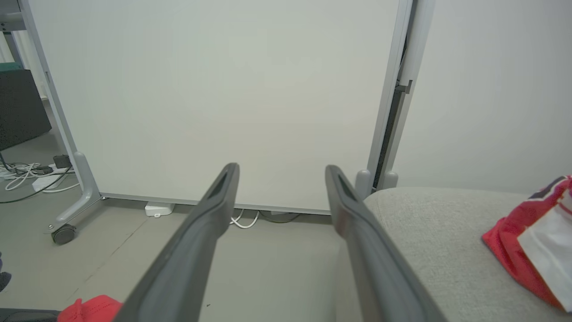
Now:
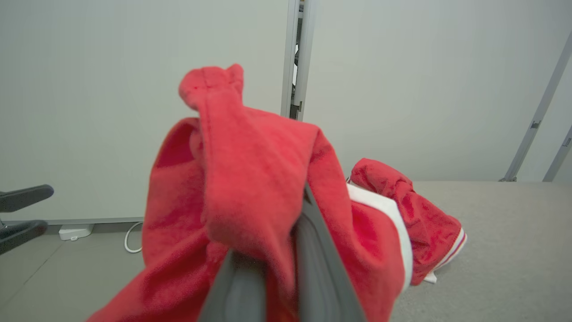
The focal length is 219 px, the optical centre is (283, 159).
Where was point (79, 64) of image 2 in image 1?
[168, 40]
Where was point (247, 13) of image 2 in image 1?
out of view
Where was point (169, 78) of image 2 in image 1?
[255, 53]
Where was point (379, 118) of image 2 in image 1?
[519, 104]
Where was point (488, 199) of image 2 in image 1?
out of view
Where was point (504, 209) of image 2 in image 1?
out of view
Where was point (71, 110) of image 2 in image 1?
[160, 89]
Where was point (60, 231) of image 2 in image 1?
[146, 207]
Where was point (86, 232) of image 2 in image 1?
[167, 211]
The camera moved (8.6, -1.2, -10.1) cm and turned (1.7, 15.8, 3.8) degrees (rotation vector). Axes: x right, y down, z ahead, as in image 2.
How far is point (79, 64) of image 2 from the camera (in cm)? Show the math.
Same point in image 1: (168, 40)
Lens distortion: too large to triangulate
Estimated depth ≈ 55.3 cm
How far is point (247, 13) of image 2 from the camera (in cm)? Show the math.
Same point in image 1: out of view, so can't triangulate
Estimated depth ≈ 57.7 cm
